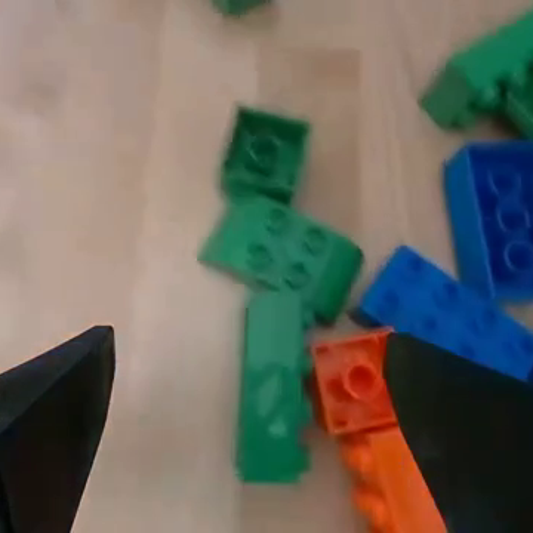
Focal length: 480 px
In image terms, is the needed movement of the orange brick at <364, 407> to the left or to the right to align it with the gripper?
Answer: left
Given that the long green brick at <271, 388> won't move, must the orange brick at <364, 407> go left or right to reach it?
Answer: left
